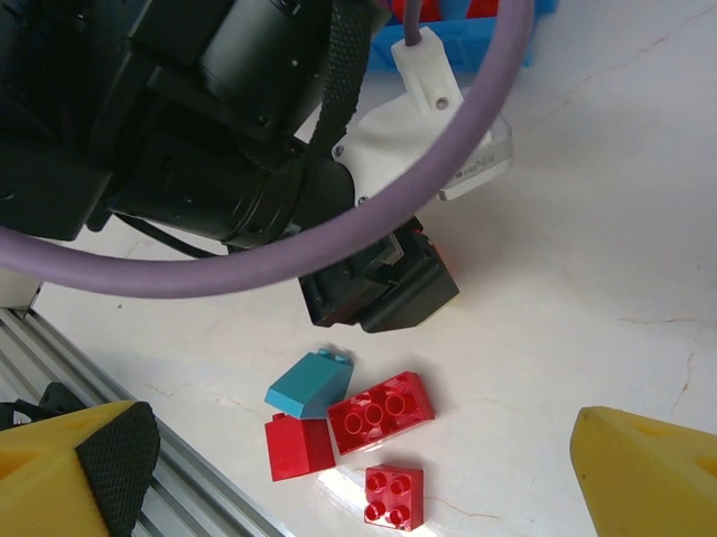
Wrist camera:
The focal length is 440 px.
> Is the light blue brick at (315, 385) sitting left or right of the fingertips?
Left for the light blue brick at (315, 385).
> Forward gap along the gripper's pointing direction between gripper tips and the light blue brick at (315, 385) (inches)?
Roughly 6.2 inches.
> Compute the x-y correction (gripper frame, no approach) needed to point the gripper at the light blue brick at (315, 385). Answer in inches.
Move 1.2 inches left and 5.1 inches down.
